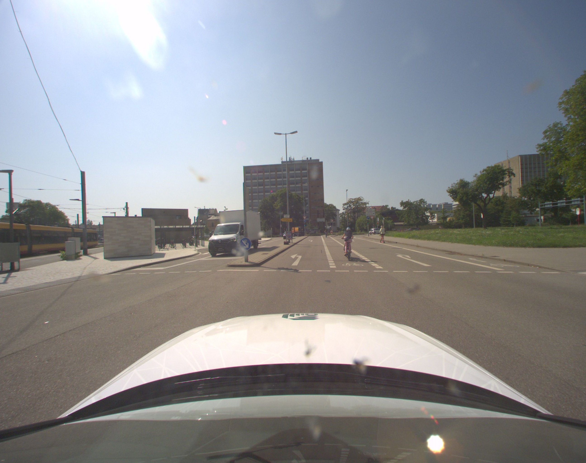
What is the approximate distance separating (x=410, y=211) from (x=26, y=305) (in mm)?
85927

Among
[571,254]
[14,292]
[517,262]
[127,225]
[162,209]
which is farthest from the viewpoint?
[162,209]

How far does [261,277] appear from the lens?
24.0 feet

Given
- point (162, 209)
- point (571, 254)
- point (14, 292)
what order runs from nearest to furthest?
point (14, 292) < point (571, 254) < point (162, 209)

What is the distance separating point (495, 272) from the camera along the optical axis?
7.47 meters

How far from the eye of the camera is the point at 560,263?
8406 mm

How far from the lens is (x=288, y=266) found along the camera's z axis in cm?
935

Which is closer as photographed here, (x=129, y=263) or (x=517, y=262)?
(x=517, y=262)

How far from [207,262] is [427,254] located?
1276 cm

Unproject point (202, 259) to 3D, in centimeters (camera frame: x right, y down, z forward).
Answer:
(-566, 174, 1309)

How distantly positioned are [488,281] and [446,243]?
14.4 m

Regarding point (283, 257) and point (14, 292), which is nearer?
point (14, 292)

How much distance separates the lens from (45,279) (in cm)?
833

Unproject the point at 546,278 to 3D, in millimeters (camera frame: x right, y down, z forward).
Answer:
(7371, 1416, 6487)

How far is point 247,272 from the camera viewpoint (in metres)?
8.01

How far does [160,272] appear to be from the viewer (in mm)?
9230

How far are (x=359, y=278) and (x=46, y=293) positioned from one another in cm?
927

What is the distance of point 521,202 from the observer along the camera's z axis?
76553mm

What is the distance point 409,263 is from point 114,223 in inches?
732

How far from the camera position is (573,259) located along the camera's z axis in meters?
8.95

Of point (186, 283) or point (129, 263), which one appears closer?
point (186, 283)

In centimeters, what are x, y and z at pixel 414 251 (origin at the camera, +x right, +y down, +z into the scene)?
(794, 141, 1479)

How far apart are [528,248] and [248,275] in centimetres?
1635
